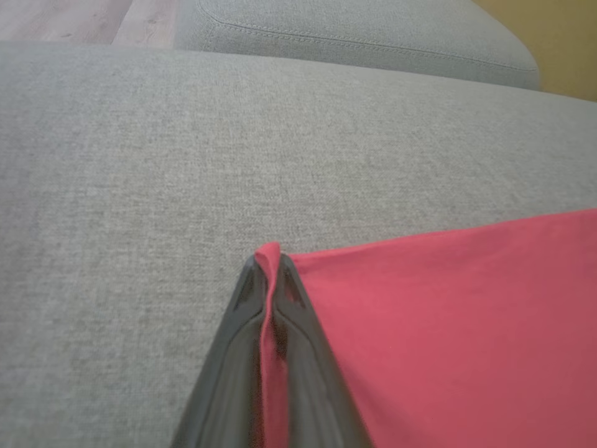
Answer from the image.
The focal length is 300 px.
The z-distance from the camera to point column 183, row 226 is 10 centimeters.
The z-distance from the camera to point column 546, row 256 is 12 centimeters.
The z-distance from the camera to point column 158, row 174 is 11 centimeters.
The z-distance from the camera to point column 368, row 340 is 9 centimeters.
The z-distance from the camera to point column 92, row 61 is 17 centimeters.
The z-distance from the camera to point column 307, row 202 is 12 centimeters.
